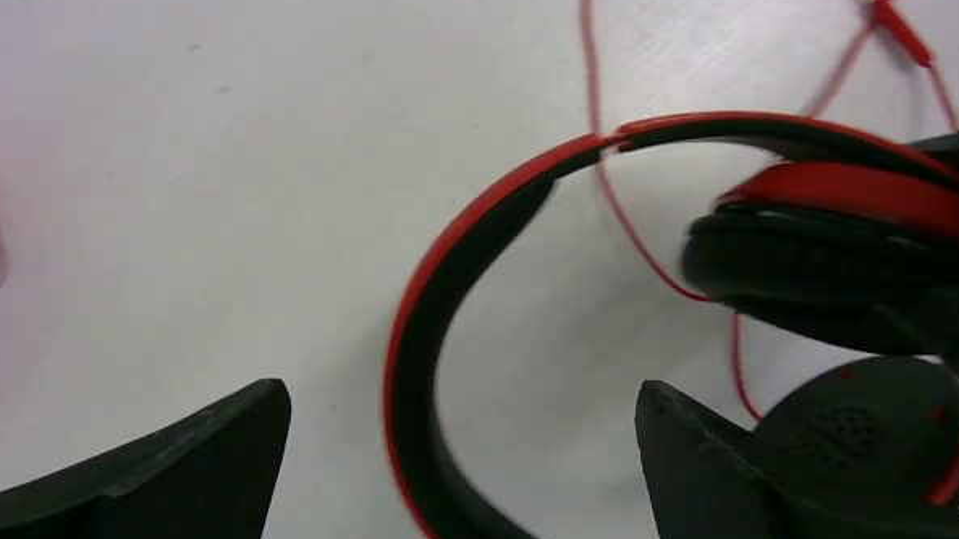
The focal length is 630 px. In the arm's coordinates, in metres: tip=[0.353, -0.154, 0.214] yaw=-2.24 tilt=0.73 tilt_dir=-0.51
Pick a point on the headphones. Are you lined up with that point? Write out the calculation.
Headphones: at (857, 245)
Spot straight below the gripper: (527, 290)
Error right in the picture ≈ 0.097 m
Error up in the picture ≈ 0.034 m
Picture right, in the arm's axes = (cos(yaw), sin(yaw)) = (cos(-2.24), sin(-2.24)) = (-0.620, -0.784)
Picture up, in the arm's axes = (-sin(yaw), cos(yaw)) = (0.784, -0.620)
Move = error right * picture right + error up * picture up = 0.097 * (-0.620, -0.784) + 0.034 * (0.784, -0.620) = (-0.033, -0.097) m
Target = tip + move = (0.353, -0.154) + (-0.033, -0.097) = (0.320, -0.251) m
Length of the move = sqrt((-0.033)^2 + (-0.097)^2) = 0.102 m
Lined up (within 0.02 m)? 0.102 >= 0.02, so no
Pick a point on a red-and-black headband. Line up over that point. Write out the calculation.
Red-and-black headband: at (463, 525)
Spot straight below the gripper: (527, 290)
Error right in the picture ≈ -0.008 m
Error up in the picture ≈ -0.057 m
Picture right, in the arm's axes = (cos(yaw), sin(yaw)) = (cos(-2.24), sin(-2.24)) = (-0.620, -0.784)
Picture up, in the arm's axes = (-sin(yaw), cos(yaw)) = (0.784, -0.620)
Move = error right * picture right + error up * picture up = -0.008 * (-0.620, -0.784) + (-0.057) * (0.784, -0.620) = (-0.040, 0.042) m
Target = tip + move = (0.353, -0.154) + (-0.040, 0.042) = (0.313, -0.112) m
Length of the move = sqrt((-0.040)^2 + 0.042^2) = 0.058 m
Lined up to begin with (within 0.02 m)? 0.058 >= 0.02, so no
